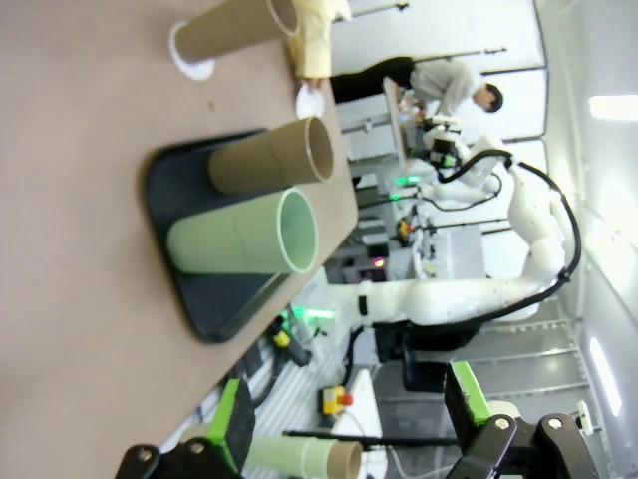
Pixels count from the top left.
point-to-point distance the taupe cup at (x=269, y=161)–the black tray at (x=178, y=191) (cm) = 11.9
the mint cup at (x=243, y=245) depth value (cm) = 34.6
the mint cup at (x=243, y=245) measured width (cm) = 7.2
